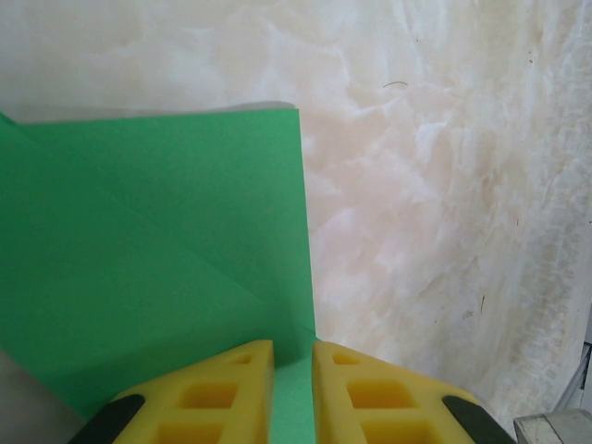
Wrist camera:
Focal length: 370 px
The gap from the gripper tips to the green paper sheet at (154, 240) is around 0.05 metres.
